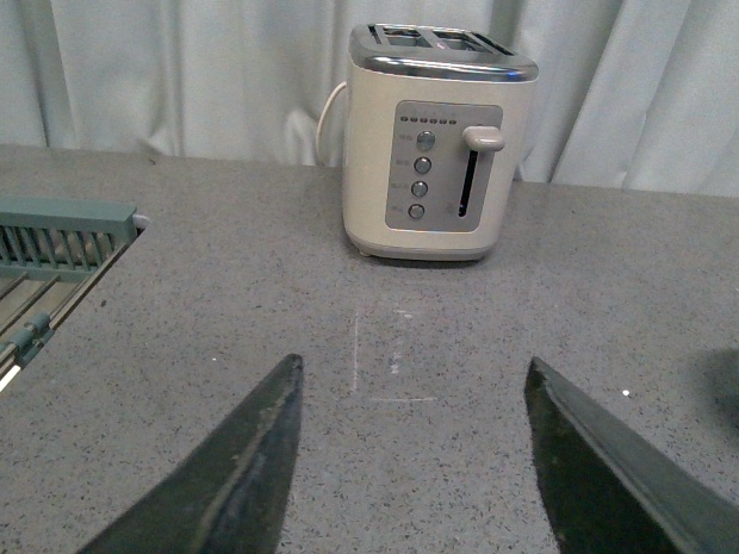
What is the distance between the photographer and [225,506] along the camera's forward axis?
0.060 meters

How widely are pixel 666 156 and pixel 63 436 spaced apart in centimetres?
75.2

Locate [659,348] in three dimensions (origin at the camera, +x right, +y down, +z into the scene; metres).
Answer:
(0.236, 0.058, 0.386)

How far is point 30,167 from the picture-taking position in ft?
2.048

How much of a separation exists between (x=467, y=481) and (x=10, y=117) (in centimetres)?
75.7

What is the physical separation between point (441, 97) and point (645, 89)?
38.9cm

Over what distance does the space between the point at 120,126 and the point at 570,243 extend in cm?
61.2

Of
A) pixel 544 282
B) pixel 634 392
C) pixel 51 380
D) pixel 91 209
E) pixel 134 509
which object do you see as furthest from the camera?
pixel 91 209

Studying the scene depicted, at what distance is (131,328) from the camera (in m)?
0.363

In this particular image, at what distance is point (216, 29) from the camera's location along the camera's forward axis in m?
0.585

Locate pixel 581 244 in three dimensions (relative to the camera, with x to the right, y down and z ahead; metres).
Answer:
(0.238, -0.036, 0.536)

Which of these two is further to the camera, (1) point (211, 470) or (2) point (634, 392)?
(2) point (634, 392)

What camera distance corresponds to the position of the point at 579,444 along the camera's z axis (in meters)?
0.076

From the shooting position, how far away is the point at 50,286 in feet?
1.703

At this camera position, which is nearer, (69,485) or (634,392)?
(69,485)

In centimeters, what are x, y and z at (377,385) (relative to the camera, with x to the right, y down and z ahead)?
(0.5, 7.5, 32.8)

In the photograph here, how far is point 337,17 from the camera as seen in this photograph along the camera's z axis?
578 mm

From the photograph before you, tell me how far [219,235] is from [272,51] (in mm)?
265

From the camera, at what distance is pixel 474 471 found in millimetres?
275

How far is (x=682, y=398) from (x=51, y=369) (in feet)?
1.456

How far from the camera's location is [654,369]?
36.3 centimetres

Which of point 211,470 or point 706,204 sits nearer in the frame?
point 211,470

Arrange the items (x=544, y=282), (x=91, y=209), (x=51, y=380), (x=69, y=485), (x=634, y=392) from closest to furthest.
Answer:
1. (x=69, y=485)
2. (x=51, y=380)
3. (x=634, y=392)
4. (x=544, y=282)
5. (x=91, y=209)
